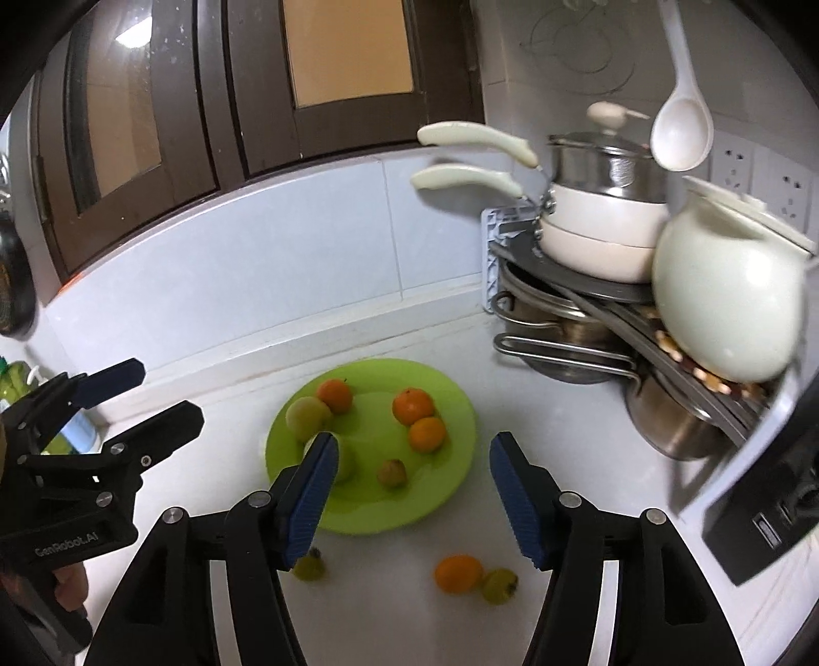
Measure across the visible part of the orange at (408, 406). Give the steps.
Actual size ≈ 4.1 cm
Opposite edges: (393, 413), (430, 397)
Size in the image = sqrt((430 - 393)^2 + (413 - 397)^2) = 40 px
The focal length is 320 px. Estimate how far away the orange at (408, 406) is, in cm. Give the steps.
Distance = focal length * actual size / size in the image = 320 * 4.1 / 40 = 32.8 cm
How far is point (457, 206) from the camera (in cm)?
39.8
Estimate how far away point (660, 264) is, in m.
0.188
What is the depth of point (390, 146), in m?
0.380
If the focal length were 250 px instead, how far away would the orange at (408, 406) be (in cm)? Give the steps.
Distance = focal length * actual size / size in the image = 250 * 4.1 / 40 = 25.6 cm
